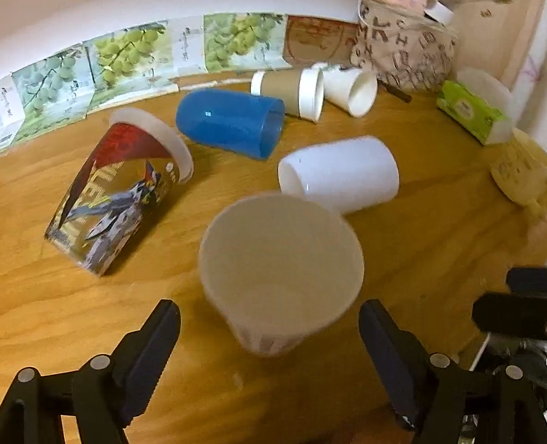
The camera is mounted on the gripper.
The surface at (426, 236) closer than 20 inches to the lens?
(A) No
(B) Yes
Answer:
(B) Yes
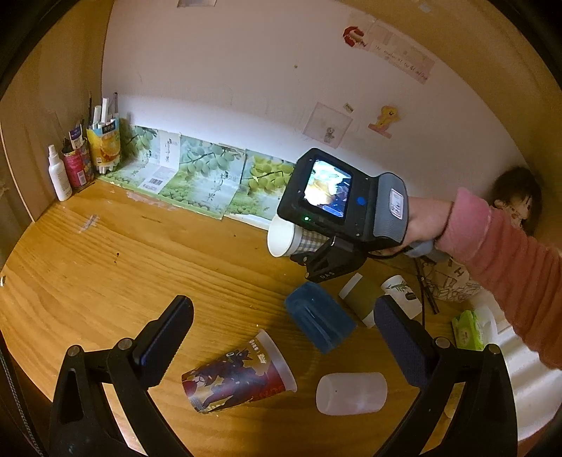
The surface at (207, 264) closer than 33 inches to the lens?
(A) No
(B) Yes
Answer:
(B) Yes
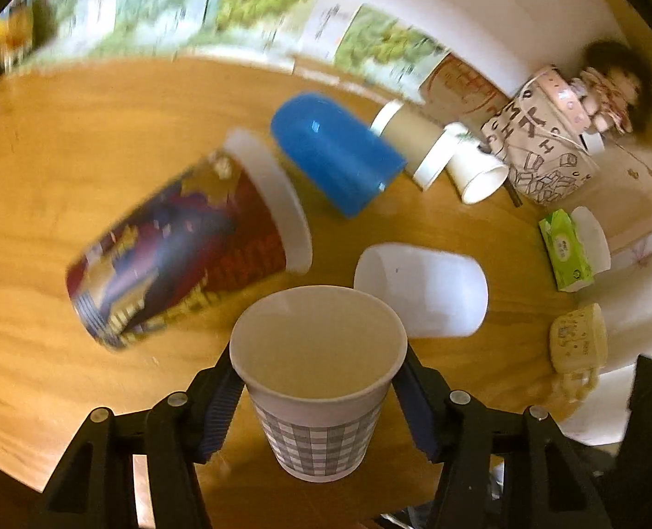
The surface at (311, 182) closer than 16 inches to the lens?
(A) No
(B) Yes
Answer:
(B) Yes
